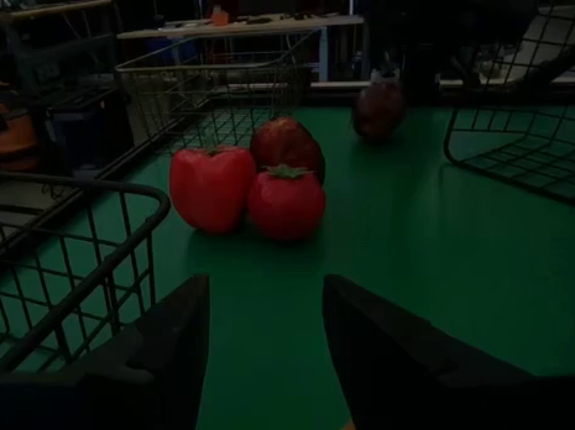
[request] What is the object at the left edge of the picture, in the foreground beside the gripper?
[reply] It is part of a dark wire basket.
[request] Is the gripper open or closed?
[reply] It is open.
[request] The round red tomato at (287, 202): still ahead of the fingertips after they advance 50cm in the direction they face? Yes or no?
[reply] No.
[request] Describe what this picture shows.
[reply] A dim view from a gripper shows red produce-like items and wire baskets on a green surface, with a cluttered workspace behind.
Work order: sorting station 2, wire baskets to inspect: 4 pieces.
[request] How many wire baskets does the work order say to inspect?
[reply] The work order says to inspect 4 wire baskets.
